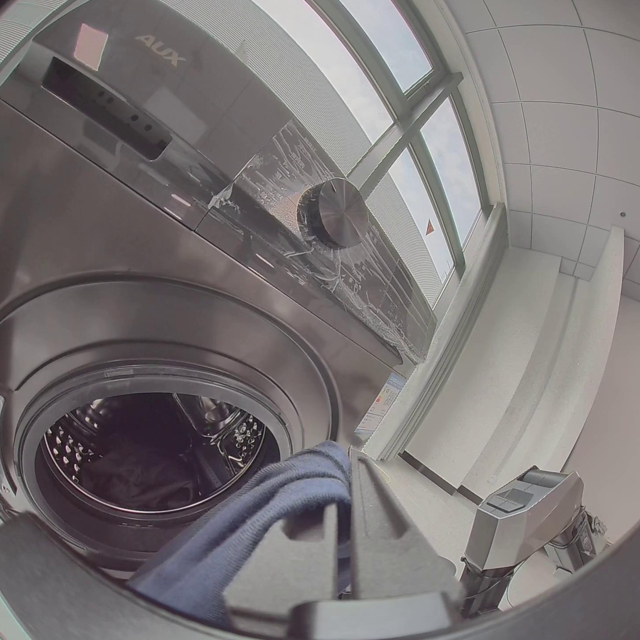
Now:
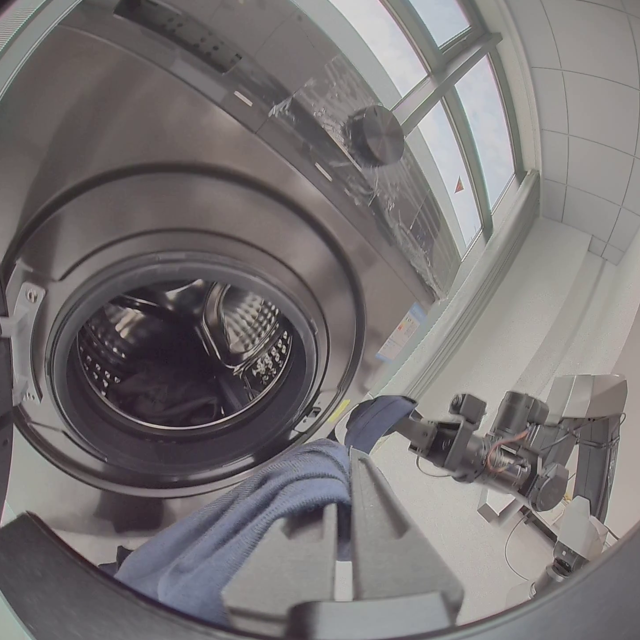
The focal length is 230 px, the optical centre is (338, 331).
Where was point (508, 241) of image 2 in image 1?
[480, 275]
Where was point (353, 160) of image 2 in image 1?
[310, 247]
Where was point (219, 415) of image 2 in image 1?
[196, 497]
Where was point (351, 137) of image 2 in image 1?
[306, 221]
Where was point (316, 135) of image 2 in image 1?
[267, 226]
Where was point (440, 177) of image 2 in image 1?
[412, 220]
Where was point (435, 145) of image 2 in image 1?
[404, 187]
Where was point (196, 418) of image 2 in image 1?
[173, 502]
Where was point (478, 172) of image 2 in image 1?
[446, 213]
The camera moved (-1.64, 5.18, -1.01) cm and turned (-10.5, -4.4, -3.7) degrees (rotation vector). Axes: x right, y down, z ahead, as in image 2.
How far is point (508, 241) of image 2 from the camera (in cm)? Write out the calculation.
Same point in image 1: (480, 275)
Lens distortion: too large to triangulate
Depth by eye ~ 173.0 cm
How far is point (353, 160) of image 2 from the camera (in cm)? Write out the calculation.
Same point in image 1: (310, 247)
Lens distortion: too large to triangulate
Depth by eye ~ 17.4 cm
